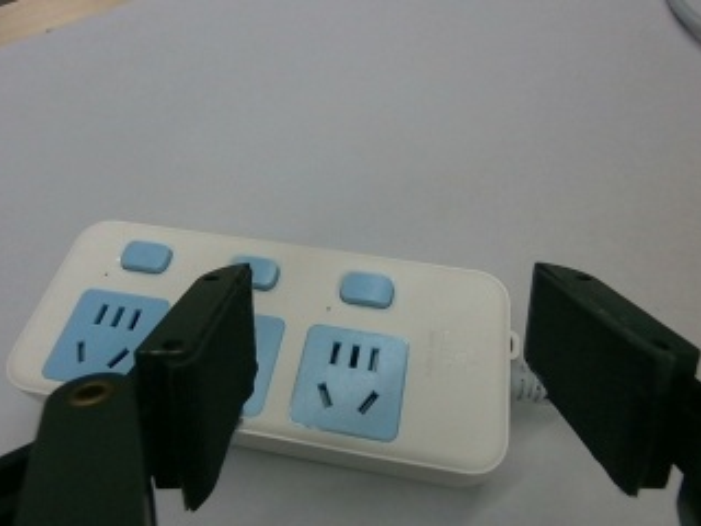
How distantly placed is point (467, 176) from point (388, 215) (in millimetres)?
47

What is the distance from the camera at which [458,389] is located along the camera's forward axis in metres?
0.150

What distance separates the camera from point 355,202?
22.9 cm

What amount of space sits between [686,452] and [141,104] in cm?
28.9

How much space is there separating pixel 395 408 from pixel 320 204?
0.371 feet

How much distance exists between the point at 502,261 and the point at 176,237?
137 millimetres

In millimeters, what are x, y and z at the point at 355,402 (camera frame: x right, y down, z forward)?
(2, 43, 149)

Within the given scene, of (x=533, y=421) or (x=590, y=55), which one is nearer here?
(x=533, y=421)

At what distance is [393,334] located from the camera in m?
0.160

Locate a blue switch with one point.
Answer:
[366, 288]

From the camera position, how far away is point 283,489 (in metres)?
0.163

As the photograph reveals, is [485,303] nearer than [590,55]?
Yes

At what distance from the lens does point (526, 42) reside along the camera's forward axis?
293 mm

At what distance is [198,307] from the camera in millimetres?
83

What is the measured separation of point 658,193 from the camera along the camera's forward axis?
22.8 centimetres

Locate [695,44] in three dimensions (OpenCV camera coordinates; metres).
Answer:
(0.215, -0.136, 0.293)

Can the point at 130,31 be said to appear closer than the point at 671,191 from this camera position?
No

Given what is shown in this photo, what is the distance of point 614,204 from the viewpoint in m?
0.224
